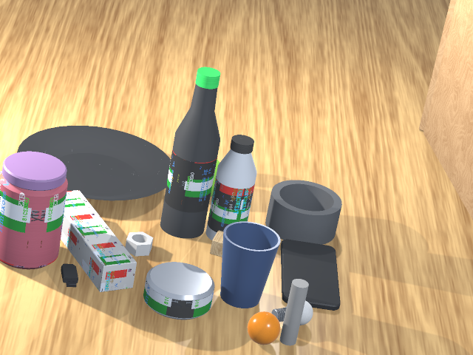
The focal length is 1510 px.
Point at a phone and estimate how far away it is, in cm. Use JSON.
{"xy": [312, 270], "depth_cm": 198.6}
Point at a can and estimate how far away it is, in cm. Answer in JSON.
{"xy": [179, 291], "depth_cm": 183.4}
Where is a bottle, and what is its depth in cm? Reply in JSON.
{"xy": [193, 162], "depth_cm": 196.7}
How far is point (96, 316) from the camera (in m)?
1.819
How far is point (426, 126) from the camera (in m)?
2.441
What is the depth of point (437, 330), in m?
1.920
